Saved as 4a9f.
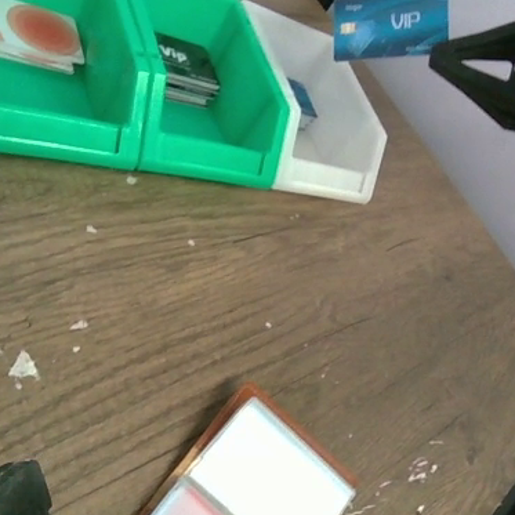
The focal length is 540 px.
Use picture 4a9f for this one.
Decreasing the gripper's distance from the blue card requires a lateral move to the right.
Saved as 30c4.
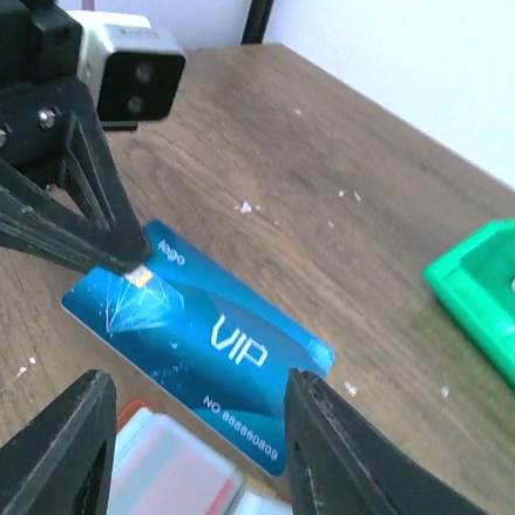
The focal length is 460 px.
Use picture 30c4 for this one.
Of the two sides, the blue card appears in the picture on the left.
